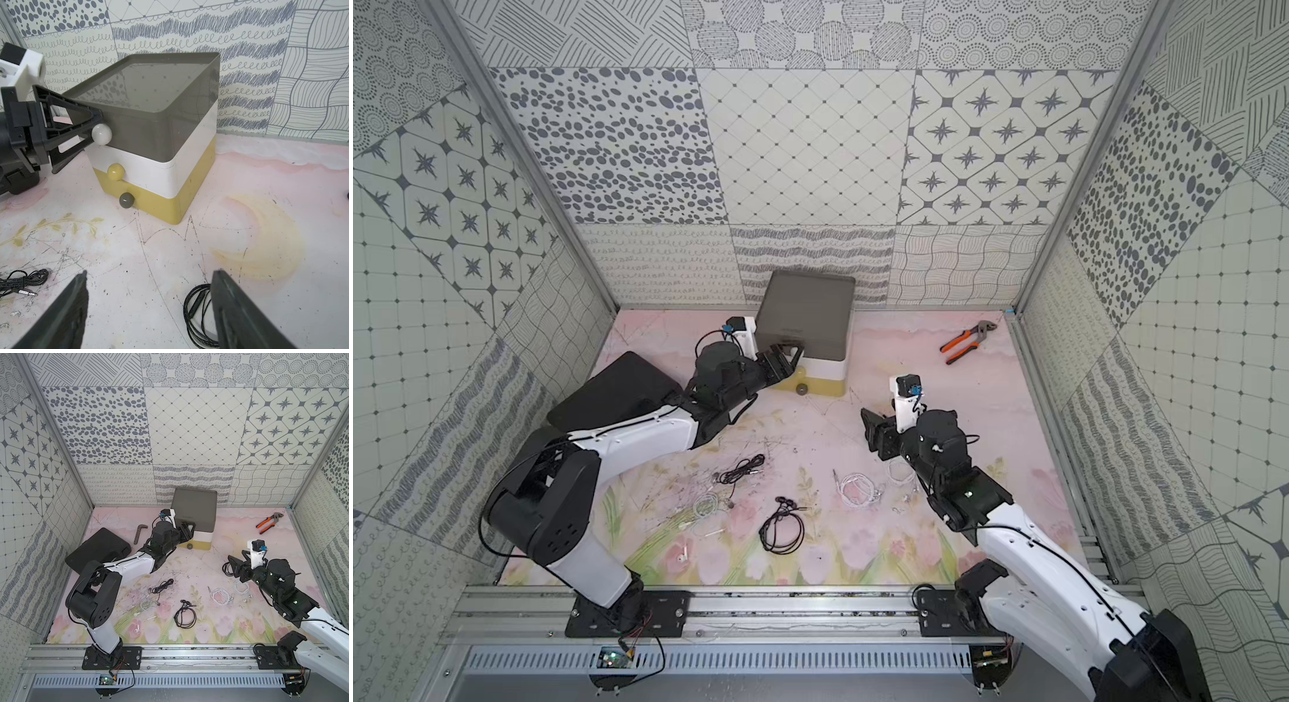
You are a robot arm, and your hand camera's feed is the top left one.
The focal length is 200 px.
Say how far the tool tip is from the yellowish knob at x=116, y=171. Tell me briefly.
roughly 9.7 in
